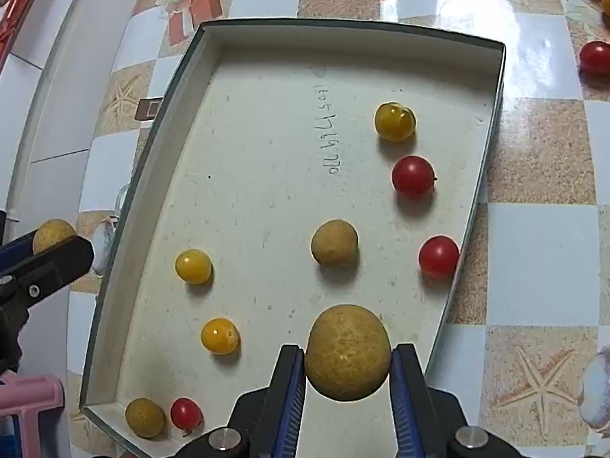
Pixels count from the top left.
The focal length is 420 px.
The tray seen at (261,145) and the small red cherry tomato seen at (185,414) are 0.178 m apart.
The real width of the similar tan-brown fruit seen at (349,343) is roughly 0.023 m.
